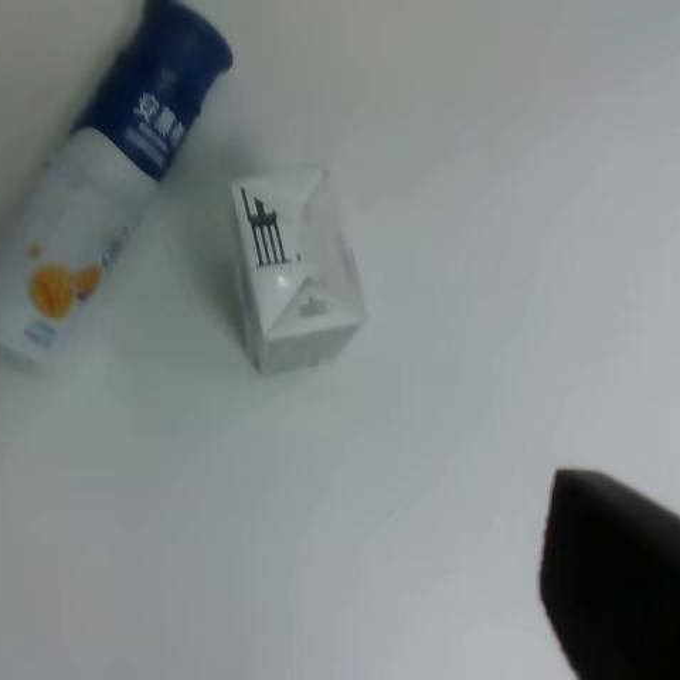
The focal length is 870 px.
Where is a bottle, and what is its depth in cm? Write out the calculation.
Position in the image: (67, 237)
Edge pixels: (57, 155), (145, 210)
Size in pixels = √((145 - 57)² + (210 - 155)²) = 104 px
Actual size ≈ 4.6 cm
Distance from the camera = focal length · actual size / size in pixels = 870 · 4.6 / 104 = 38.5 cm
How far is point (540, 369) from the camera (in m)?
0.43
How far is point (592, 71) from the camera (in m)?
0.44
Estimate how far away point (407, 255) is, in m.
0.44
